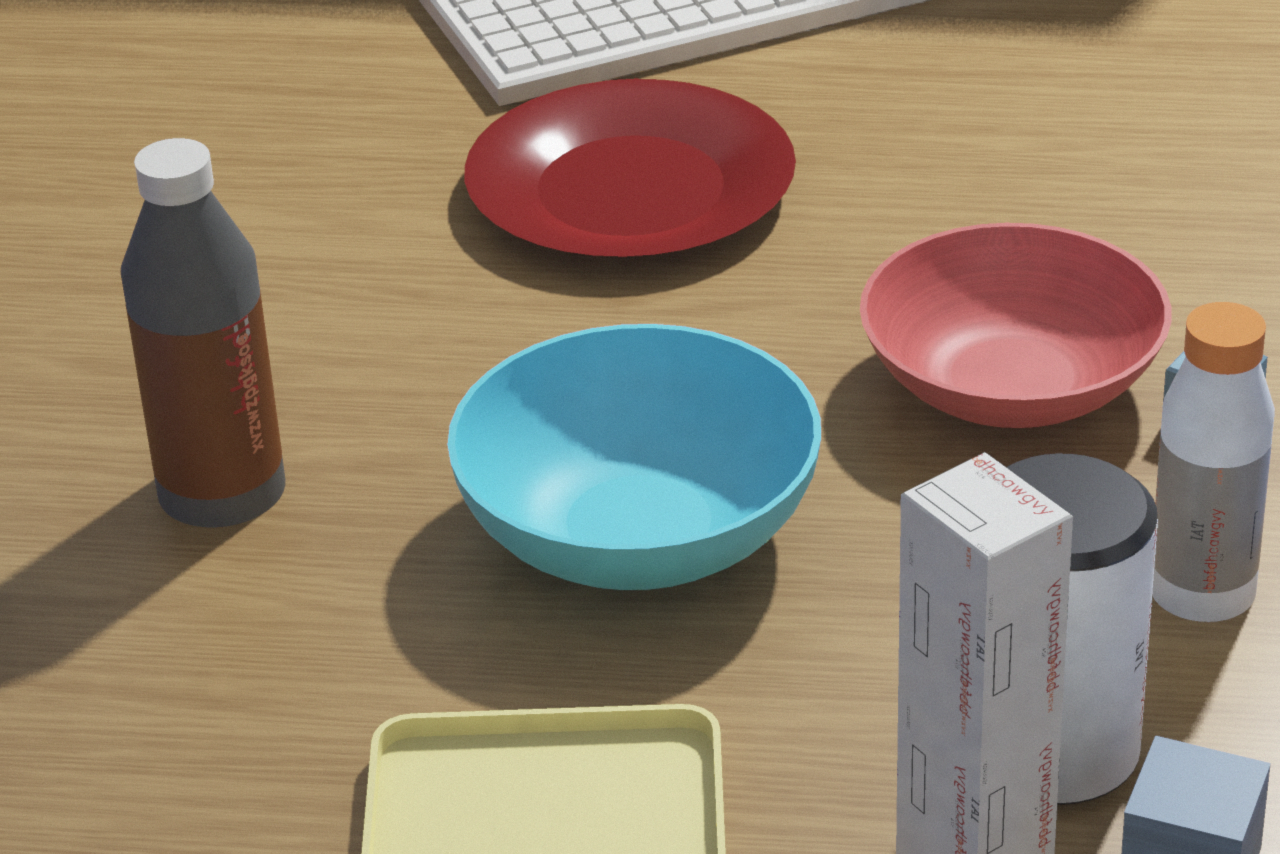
Distance from camera to the bowl at pixel (1015, 322) minus distance to the block at pixel (1196, 802): what is it?

0.30 m

Distance from camera to point (1021, 50) minus distance to the bottle at pixel (1214, 467): what is it?

0.41 m

Distance from camera to point (613, 8) minus distance to point (929, 707): what is it?

0.57 m

Distance from camera to point (405, 1) minus distance to point (1072, 371): what is it?

0.30 m

What's the camera's distance to point (398, 658)?

1.27 m

Depth of point (713, 161) from the viewer?

1.55 m

